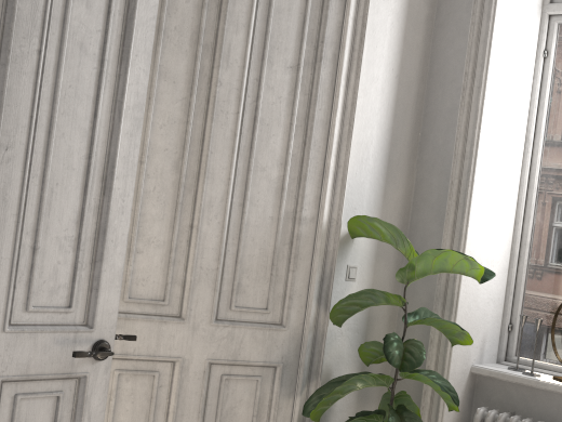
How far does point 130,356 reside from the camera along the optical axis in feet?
13.7

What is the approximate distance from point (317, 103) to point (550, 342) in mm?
1788

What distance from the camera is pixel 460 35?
4.91 metres

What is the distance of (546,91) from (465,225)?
927 mm

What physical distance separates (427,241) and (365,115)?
757 mm

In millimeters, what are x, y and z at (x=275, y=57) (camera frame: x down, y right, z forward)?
(-698, -25, 4398)

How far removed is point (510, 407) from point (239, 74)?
2.16 m

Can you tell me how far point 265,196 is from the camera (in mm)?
4409

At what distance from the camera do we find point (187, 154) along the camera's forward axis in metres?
4.24

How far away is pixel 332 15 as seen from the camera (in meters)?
4.48

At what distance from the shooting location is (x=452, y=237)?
4811 mm

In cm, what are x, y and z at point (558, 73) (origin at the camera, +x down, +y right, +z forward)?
(-74, 149, 506)

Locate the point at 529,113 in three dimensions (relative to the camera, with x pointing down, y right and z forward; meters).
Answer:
(-0.53, 1.34, 5.11)

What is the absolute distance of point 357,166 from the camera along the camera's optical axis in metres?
4.66

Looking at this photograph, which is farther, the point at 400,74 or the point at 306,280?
the point at 400,74

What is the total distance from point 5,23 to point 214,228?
54.4 inches

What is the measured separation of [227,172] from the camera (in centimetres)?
431

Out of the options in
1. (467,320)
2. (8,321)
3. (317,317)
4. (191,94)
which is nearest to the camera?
(8,321)

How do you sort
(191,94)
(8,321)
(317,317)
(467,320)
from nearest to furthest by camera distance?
1. (8,321)
2. (191,94)
3. (317,317)
4. (467,320)

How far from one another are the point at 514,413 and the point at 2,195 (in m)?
2.80

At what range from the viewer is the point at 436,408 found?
4788 millimetres

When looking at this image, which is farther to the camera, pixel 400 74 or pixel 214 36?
pixel 400 74
